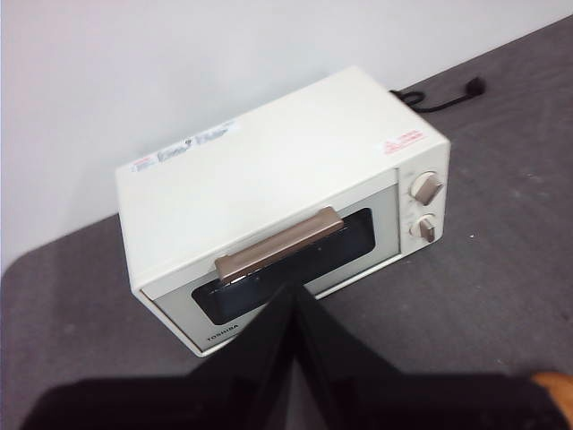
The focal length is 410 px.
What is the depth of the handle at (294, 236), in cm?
40.7
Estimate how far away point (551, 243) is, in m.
0.55
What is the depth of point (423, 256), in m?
0.58
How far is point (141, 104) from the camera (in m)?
0.67
